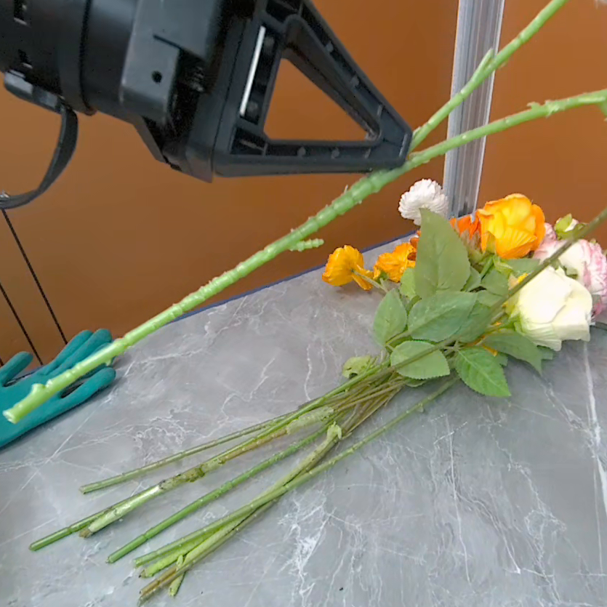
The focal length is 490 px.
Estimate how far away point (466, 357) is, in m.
0.430
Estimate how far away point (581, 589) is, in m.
0.336
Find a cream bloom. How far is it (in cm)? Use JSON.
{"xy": [551, 306], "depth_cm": 43.0}
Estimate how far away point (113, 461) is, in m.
0.442
